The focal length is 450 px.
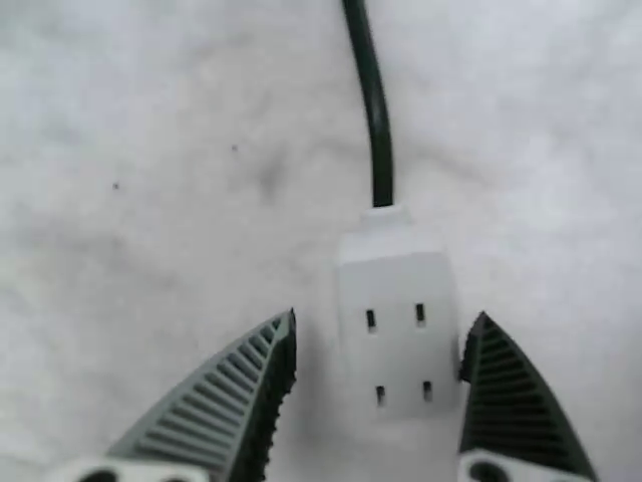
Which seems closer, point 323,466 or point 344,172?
point 344,172

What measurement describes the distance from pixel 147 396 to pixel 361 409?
0.070 metres

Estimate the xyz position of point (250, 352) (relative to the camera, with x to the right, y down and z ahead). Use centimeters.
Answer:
(-1.7, 2.6, 10.8)

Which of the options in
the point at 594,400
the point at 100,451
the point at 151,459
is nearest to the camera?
the point at 151,459

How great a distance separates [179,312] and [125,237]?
26mm

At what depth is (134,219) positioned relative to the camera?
0.413ft

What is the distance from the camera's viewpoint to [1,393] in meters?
0.149

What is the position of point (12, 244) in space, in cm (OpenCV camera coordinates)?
(-8.9, 0.1, 13.1)

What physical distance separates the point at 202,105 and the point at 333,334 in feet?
0.238

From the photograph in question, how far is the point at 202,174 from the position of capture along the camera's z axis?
0.395 feet

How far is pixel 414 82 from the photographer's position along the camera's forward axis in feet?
0.358

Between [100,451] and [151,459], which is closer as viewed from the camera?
[151,459]

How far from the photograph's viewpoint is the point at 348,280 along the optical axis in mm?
113

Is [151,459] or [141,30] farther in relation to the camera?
[141,30]

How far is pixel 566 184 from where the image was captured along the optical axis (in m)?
0.114

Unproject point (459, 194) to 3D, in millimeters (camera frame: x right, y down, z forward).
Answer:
(36, -12, 117)

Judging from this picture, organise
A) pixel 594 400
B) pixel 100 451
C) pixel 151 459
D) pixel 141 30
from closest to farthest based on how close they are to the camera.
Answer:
pixel 151 459 → pixel 141 30 → pixel 594 400 → pixel 100 451

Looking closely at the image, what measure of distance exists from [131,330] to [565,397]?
13.0 cm

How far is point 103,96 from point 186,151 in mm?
24

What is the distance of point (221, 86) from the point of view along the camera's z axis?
113 millimetres

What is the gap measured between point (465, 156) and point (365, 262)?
3.7cm

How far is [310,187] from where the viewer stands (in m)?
0.119

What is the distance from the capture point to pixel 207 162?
0.119m
